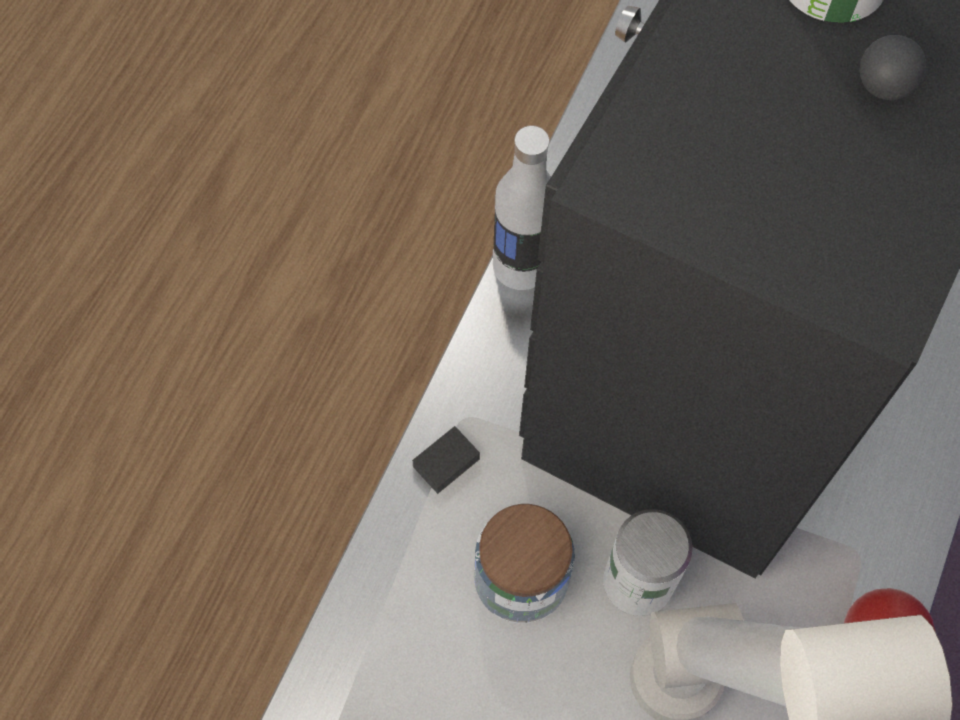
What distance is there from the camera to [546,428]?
1.239m

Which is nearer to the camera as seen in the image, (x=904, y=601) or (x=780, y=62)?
(x=780, y=62)

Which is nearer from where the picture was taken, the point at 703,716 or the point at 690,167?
the point at 690,167

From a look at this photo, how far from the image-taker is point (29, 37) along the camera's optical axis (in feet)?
8.260

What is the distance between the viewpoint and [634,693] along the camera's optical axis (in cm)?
123.8

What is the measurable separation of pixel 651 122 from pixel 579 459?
1.384 feet

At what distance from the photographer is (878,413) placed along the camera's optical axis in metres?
0.929

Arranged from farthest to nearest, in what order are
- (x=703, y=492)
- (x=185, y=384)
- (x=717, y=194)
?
(x=185, y=384)
(x=703, y=492)
(x=717, y=194)

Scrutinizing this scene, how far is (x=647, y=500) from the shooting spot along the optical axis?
1.263 metres

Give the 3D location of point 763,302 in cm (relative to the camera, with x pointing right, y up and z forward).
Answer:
(18.0, 3.6, 87.2)

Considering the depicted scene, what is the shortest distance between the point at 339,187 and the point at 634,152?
152.9cm

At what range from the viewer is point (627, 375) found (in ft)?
3.484

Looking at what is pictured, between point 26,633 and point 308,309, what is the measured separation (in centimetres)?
67.4

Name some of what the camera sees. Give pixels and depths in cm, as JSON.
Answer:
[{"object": "jar", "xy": [523, 563], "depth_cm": 119.3}, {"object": "can", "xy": [647, 562], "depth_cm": 117.4}]

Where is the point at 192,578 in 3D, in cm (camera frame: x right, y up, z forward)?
(-44.0, -33.4, 210.4)

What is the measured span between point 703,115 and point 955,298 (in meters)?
0.608

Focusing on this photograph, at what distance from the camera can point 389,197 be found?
2388 millimetres

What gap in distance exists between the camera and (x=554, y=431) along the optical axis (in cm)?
123.6
